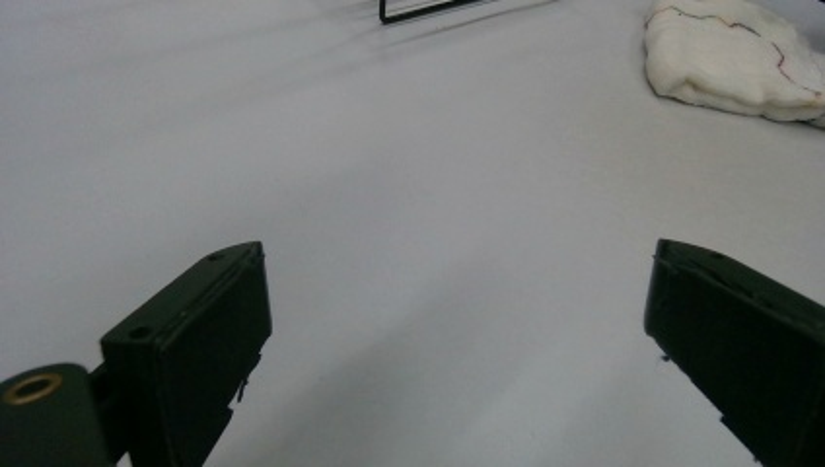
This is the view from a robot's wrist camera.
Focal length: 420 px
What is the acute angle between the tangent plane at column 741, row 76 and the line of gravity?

89 degrees

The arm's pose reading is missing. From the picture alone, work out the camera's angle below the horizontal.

51 degrees

